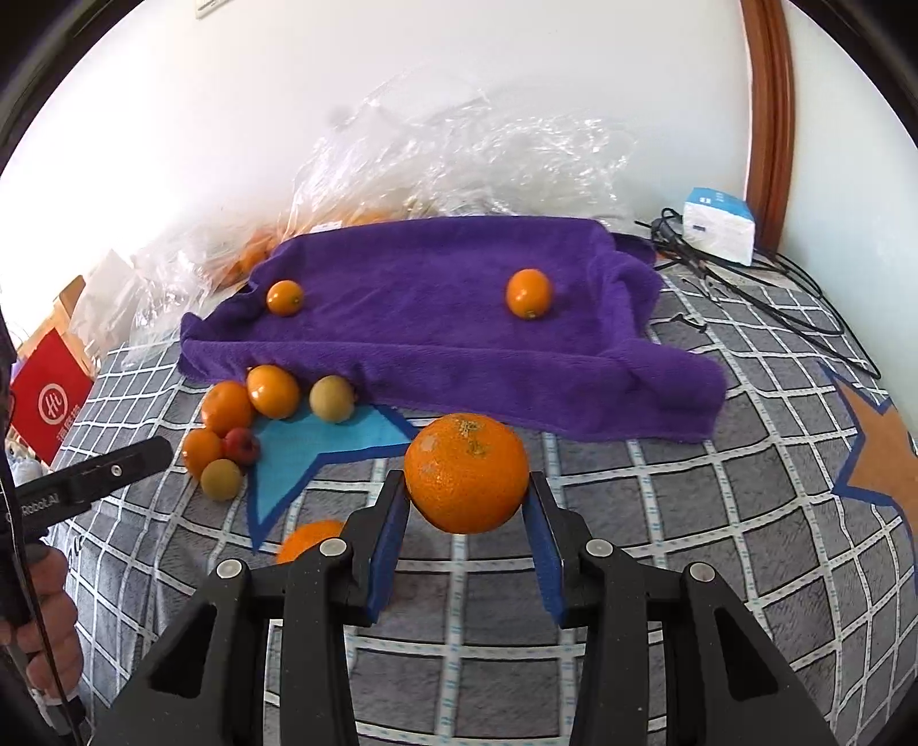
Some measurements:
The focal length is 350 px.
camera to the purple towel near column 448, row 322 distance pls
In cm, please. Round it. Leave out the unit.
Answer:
24
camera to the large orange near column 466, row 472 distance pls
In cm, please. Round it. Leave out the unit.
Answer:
10
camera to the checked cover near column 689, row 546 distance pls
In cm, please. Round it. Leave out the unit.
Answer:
12
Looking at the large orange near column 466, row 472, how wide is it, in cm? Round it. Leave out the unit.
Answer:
4
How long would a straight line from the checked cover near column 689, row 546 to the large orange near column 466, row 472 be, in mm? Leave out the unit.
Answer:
107
